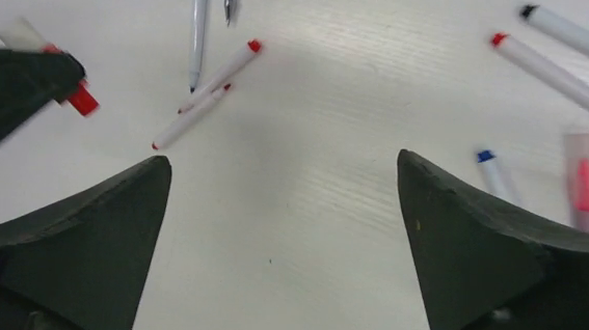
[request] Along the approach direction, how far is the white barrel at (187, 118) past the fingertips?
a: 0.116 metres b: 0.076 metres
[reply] a
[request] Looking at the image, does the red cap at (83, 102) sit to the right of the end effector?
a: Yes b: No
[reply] b
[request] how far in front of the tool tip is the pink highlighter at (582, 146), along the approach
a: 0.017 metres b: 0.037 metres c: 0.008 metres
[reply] b
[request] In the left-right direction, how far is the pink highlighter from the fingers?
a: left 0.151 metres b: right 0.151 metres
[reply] b
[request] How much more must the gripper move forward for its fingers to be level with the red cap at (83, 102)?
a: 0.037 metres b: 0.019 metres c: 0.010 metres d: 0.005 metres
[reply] a
